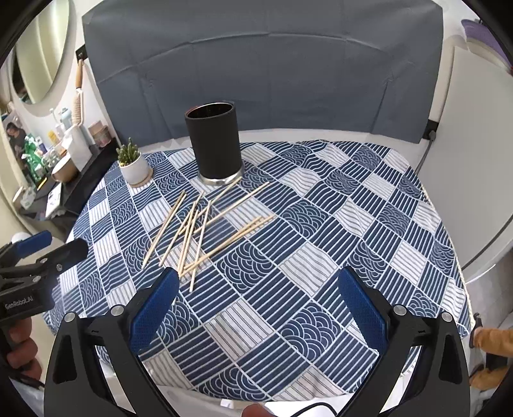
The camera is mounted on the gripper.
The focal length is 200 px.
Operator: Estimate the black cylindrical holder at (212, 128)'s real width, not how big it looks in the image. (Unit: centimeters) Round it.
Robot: Around 10 cm
